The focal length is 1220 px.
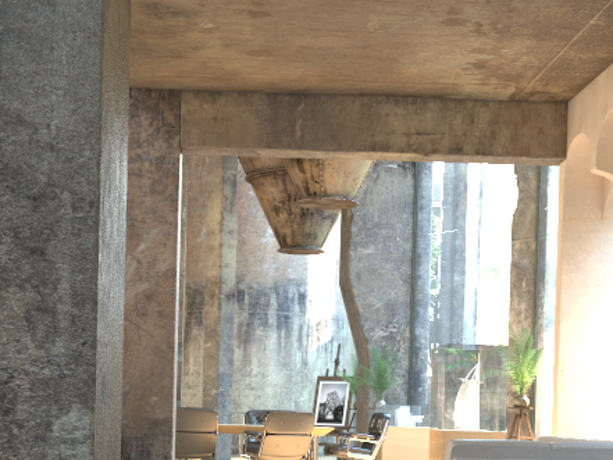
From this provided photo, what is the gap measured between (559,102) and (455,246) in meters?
17.2

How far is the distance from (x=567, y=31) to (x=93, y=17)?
665 centimetres

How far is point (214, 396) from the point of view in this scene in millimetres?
17398

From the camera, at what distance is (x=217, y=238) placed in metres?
17.8

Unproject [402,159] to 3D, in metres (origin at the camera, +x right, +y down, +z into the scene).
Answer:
(0.91, -0.66, 12.10)

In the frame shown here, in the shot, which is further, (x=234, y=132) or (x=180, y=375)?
(x=180, y=375)

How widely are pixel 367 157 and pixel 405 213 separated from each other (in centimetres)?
639

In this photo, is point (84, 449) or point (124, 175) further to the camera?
point (124, 175)

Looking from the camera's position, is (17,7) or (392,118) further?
(392,118)

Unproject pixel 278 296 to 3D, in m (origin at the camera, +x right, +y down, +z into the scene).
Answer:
(-0.57, 1.37, 25.14)

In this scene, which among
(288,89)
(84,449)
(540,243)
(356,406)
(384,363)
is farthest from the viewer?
(540,243)

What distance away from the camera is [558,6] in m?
9.41

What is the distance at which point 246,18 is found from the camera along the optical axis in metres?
9.76

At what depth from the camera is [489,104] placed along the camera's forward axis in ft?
39.4

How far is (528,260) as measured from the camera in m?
16.2

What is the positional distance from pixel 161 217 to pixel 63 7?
772cm

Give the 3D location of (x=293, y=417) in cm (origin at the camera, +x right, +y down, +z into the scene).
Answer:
(-13, 208, 1354)

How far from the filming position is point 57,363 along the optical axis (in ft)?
12.4

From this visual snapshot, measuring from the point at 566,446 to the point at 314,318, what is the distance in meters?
19.2

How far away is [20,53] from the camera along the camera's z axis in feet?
12.8

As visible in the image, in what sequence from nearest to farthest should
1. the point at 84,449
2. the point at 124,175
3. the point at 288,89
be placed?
1. the point at 84,449
2. the point at 124,175
3. the point at 288,89

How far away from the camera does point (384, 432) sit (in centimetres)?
1434

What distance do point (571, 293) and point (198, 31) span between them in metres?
4.40
